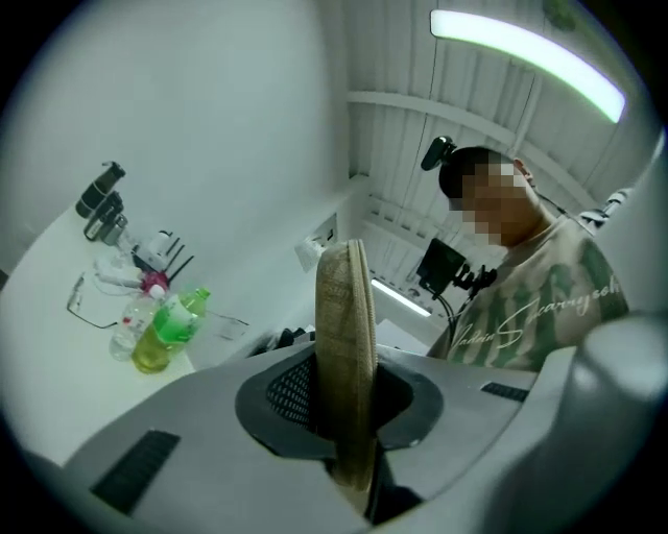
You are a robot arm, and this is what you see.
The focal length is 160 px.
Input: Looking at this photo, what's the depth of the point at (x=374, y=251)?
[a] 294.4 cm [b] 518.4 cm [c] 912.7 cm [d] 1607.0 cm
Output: a
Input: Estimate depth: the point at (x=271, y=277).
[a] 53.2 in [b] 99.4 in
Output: a
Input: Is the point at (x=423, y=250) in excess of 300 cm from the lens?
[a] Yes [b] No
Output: b
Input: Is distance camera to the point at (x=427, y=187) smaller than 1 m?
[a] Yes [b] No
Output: b
